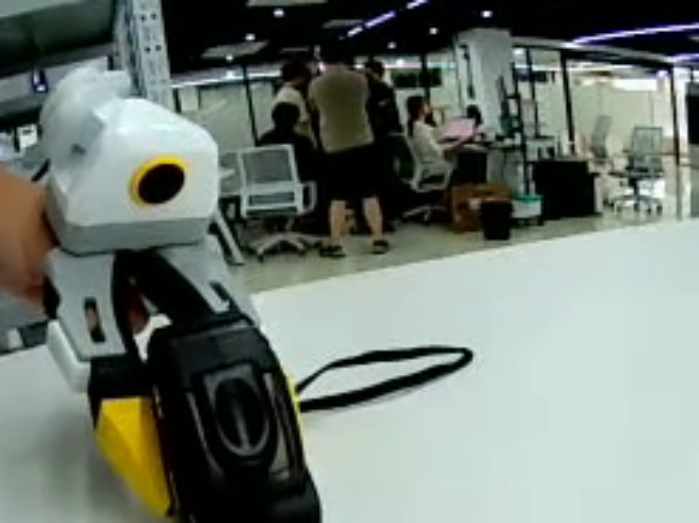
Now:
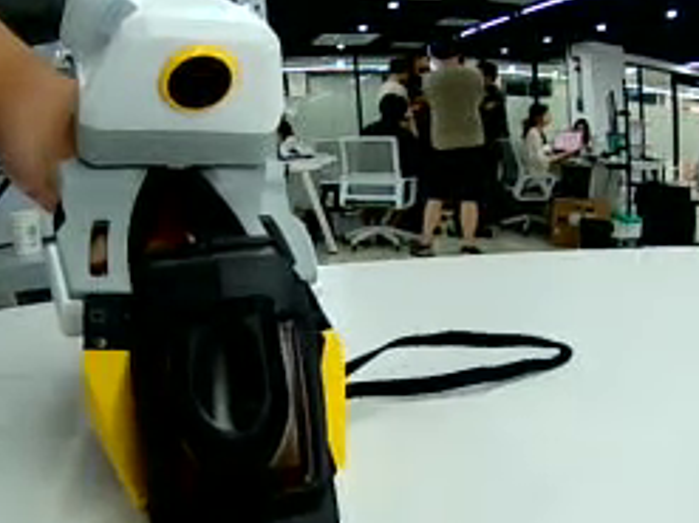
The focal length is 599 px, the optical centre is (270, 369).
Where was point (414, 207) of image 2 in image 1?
[316, 211]
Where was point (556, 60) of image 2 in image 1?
[443, 50]
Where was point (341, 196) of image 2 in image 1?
[242, 207]
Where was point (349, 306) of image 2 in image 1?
[283, 336]
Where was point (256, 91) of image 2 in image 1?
[202, 185]
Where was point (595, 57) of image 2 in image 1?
[482, 43]
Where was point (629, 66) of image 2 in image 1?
[517, 48]
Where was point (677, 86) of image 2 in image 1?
[567, 61]
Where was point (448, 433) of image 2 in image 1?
[374, 425]
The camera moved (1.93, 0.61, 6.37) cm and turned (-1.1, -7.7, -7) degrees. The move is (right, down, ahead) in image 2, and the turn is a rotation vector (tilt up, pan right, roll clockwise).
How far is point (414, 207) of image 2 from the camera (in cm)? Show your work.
In image 1: (316, 211)
Lens distortion: too large to triangulate
Estimated depth ≈ 394.6 cm
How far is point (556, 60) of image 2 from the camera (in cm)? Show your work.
In image 1: (443, 50)
Lens distortion: too large to triangulate
Estimated depth ≈ 511.3 cm
